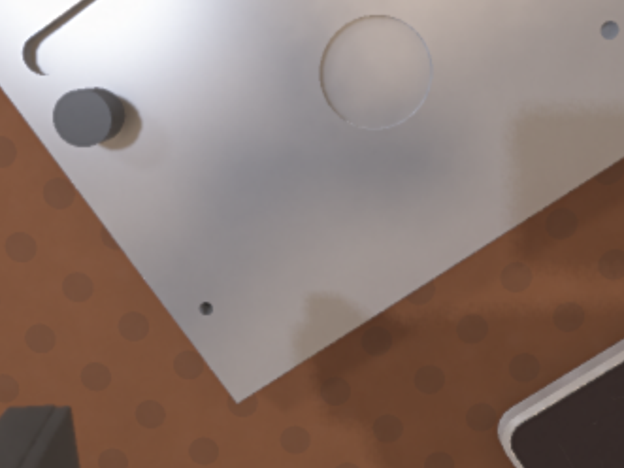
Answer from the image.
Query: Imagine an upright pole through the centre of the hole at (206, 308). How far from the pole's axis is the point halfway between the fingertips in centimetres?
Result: 4.5
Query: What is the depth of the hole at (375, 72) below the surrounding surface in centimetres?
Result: 0.3
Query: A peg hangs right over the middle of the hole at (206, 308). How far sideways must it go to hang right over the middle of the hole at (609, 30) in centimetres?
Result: 14.0
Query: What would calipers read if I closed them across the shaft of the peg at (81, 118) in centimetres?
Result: 1.6
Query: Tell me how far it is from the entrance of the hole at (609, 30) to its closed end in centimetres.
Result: 0.5
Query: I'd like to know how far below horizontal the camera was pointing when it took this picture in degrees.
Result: 75
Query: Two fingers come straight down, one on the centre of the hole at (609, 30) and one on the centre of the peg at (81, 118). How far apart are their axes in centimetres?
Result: 14.5
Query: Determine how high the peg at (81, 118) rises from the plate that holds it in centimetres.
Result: 1.4
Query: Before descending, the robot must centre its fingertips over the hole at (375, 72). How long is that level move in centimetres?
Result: 4.9
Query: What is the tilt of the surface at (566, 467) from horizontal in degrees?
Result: 0
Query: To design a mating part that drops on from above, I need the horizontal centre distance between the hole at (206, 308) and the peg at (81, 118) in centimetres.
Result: 6.5
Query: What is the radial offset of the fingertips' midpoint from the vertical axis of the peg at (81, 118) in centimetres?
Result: 7.8
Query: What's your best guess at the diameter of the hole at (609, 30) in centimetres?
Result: 0.5
